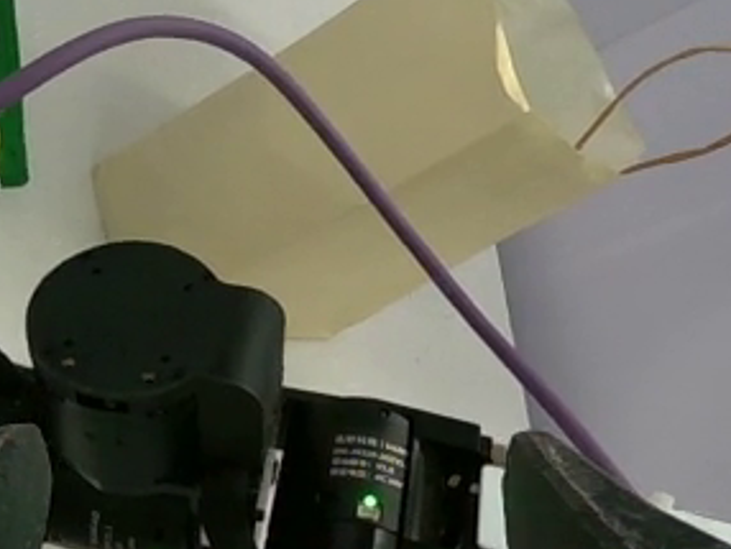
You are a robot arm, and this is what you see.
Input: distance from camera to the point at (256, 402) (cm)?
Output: 26.9 cm.
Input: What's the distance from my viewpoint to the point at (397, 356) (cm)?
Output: 83.7 cm.
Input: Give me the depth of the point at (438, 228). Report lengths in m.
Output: 0.580 m.
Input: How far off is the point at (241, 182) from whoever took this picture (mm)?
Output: 555 mm.
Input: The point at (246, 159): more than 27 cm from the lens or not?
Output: Yes.
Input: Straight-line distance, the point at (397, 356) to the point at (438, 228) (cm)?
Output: 27.4 cm.
